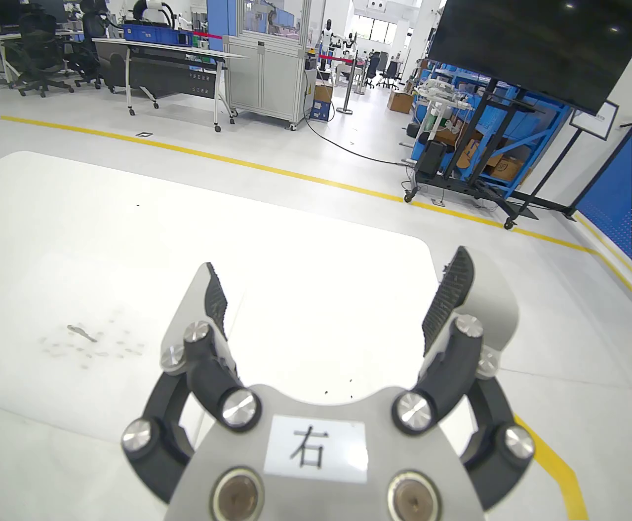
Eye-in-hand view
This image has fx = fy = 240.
The estimated depth of the point at (537,374) from the camera is 1.10 m.
The distance from the camera to the point at (103,141) is 2.02 m.
In the real scene, the point at (320,137) and the point at (537,374) are separated by 2.95 m, point to point.
From where the picture was taken, the point at (98,131) is about 2.14 m away.
